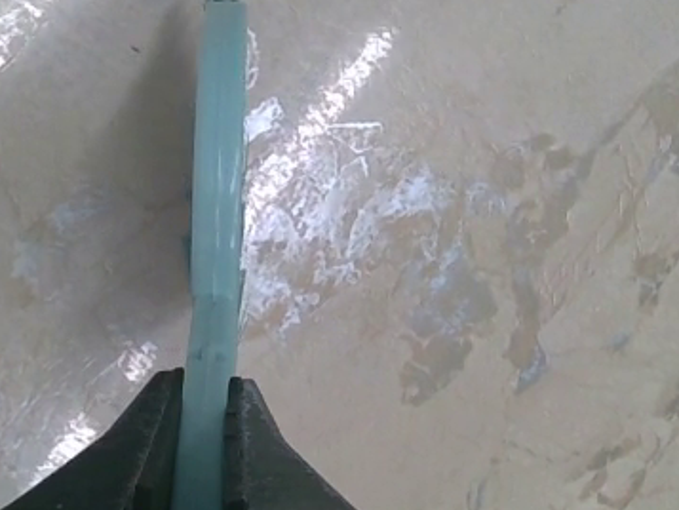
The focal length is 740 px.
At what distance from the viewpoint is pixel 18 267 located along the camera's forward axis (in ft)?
0.808

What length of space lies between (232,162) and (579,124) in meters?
0.219

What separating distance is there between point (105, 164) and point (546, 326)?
0.206 metres

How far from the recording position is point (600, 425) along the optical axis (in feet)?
1.212

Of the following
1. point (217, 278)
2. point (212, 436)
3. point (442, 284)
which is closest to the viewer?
point (212, 436)

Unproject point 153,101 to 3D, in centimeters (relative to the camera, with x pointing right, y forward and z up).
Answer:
(-6.5, 25.5, 5.4)

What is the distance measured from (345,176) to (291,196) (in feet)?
0.075

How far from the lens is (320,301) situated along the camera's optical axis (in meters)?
0.296

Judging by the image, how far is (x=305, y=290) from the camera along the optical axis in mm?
293

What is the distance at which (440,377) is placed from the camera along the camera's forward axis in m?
0.327

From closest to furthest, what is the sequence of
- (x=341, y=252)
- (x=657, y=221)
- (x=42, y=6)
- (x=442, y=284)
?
1. (x=42, y=6)
2. (x=341, y=252)
3. (x=442, y=284)
4. (x=657, y=221)

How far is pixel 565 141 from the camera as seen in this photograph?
0.329 meters

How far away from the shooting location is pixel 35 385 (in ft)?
0.839

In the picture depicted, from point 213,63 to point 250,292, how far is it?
0.136m

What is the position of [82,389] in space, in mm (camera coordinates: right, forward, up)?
(-95, 264, -50)

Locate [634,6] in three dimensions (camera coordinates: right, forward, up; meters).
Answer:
(0.123, 0.329, 0.104)

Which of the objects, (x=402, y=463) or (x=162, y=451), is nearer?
(x=162, y=451)

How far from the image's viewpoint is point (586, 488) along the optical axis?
0.374 meters

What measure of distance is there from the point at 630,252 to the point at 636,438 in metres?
0.096

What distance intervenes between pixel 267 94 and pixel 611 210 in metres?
0.169

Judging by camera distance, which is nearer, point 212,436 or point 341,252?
point 212,436

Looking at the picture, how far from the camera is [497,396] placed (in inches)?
13.44

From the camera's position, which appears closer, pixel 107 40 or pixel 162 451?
pixel 162 451
